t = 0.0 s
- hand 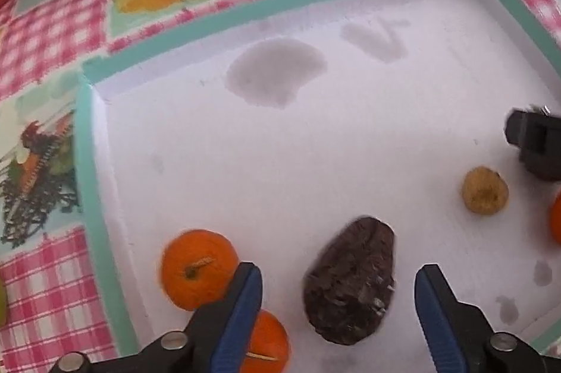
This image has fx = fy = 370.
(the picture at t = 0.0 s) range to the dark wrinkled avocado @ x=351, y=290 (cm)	13.6
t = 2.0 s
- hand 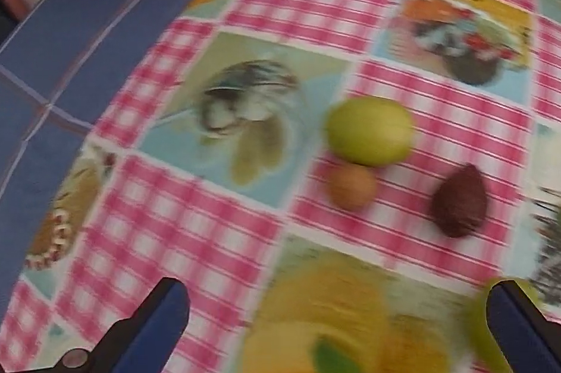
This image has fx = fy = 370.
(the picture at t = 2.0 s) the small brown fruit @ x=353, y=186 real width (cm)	2.8
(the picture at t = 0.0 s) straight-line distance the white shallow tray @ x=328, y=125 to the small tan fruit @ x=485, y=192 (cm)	9.1
